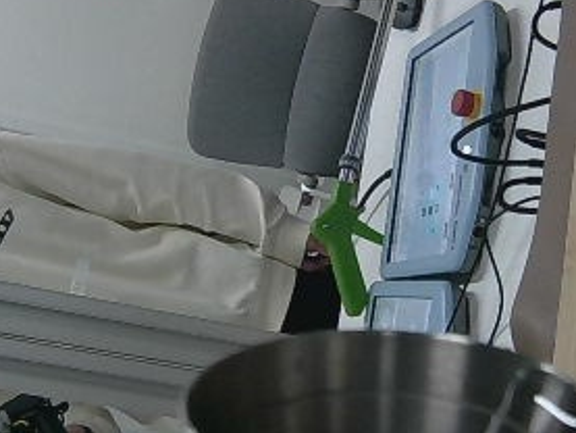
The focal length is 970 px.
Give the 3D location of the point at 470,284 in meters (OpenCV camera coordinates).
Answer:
(0.191, 0.071, 1.009)

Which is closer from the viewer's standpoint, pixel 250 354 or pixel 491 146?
pixel 250 354

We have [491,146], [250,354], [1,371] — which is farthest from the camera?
[491,146]

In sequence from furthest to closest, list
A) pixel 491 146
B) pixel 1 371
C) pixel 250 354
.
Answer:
1. pixel 491 146
2. pixel 1 371
3. pixel 250 354

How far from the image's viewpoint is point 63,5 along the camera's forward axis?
2.616 metres

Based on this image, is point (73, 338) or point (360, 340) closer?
point (360, 340)

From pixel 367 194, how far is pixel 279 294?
0.312 metres

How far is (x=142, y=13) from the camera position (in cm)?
267.2

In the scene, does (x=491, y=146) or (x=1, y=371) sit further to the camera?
(x=491, y=146)

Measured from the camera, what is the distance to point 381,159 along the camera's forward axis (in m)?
1.300

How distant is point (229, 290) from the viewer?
1.551m

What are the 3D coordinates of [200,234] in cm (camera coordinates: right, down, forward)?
(-14.3, 2.9, 158.8)

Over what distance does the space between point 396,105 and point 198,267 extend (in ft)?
1.476

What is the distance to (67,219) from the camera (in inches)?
60.81

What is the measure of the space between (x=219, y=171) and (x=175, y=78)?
1120mm

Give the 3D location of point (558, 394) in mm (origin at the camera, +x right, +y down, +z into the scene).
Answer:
(58, 38, 209)

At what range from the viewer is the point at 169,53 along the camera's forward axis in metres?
2.682

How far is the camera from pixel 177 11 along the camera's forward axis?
8.856ft

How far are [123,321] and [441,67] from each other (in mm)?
667

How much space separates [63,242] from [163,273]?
6.48 inches

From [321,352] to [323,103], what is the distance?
209.8 centimetres

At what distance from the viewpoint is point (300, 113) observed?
233.2 cm

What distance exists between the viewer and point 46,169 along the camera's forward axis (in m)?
1.559
